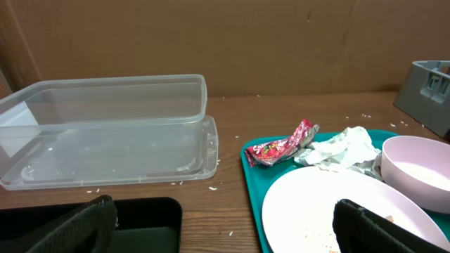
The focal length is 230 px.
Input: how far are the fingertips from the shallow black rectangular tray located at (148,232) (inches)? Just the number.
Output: 8.4
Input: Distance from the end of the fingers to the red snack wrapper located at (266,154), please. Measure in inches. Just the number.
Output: 10.9
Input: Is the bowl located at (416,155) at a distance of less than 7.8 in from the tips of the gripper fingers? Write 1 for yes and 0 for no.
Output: 0
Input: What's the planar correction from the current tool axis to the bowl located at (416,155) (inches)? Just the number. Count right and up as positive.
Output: (11.5, -4.7)
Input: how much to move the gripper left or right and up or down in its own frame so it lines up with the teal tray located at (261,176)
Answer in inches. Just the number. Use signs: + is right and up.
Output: (2.2, -5.8)
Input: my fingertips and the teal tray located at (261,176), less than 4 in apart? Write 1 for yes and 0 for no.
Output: 0
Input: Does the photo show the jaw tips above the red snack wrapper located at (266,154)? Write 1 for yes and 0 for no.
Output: 0
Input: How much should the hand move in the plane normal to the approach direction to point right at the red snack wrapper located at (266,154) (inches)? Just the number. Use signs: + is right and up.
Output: (2.6, -5.0)
